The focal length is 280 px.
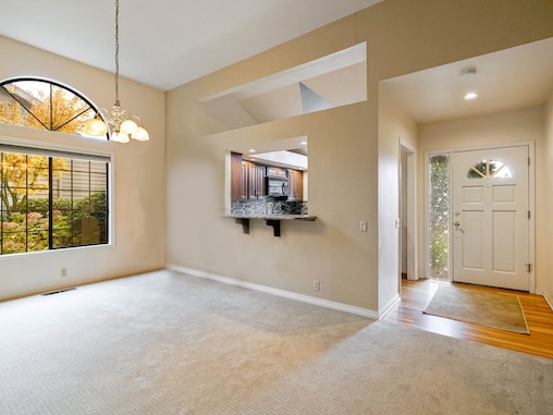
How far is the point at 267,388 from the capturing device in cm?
205

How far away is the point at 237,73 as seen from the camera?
4435 mm

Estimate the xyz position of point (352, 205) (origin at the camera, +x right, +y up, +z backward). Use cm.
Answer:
(92, 3, -330)

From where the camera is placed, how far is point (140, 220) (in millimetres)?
5483

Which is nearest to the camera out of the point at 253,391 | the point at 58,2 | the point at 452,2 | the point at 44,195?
the point at 253,391

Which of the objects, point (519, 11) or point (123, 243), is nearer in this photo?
point (519, 11)

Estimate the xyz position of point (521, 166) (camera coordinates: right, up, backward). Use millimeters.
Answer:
(3557, 600, -3787)

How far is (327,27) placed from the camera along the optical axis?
339cm

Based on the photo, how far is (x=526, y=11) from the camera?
2187 millimetres

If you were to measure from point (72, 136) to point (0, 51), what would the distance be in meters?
1.26

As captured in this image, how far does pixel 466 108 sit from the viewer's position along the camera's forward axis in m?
3.75

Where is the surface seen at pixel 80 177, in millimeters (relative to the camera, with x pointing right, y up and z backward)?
(-3204, 510, -4858)

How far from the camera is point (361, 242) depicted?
3228mm

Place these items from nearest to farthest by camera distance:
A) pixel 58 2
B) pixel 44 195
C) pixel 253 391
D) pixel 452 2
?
pixel 253 391 → pixel 452 2 → pixel 58 2 → pixel 44 195

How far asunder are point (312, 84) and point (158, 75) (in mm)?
2742

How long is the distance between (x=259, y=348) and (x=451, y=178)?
390 centimetres

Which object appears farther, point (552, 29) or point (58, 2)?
point (58, 2)

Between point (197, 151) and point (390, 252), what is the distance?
146 inches

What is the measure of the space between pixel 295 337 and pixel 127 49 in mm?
4509

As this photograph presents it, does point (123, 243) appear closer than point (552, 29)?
No

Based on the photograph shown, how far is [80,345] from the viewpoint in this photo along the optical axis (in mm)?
2775

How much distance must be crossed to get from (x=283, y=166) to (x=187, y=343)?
503 cm

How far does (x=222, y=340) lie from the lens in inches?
109
